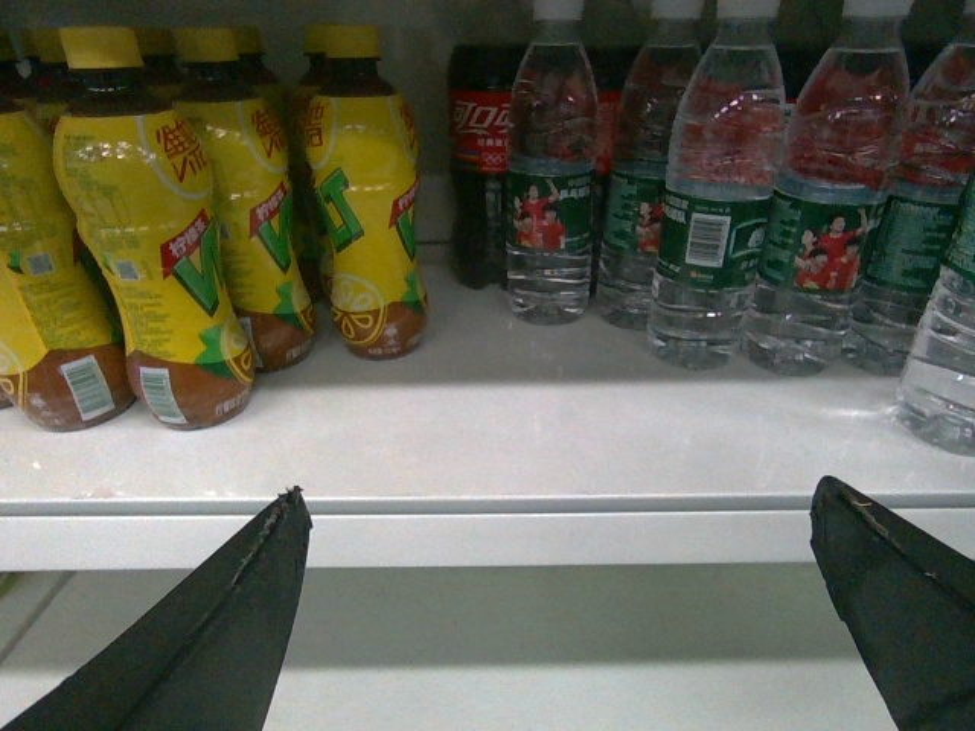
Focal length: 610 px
<question>Ignore everything else; how wide is the green label at <709, 236> in mm?</question>
<answer>Approximately 58 mm.</answer>
<question>How far does the bottle at <133, 171> sit from the green label at <709, 236> in mm?</question>
<answer>Approximately 307 mm.</answer>
<question>which of the bottle at <133, 171> and the green label at <709, 236> does the camera see from farther away</question>
<answer>The green label.</answer>
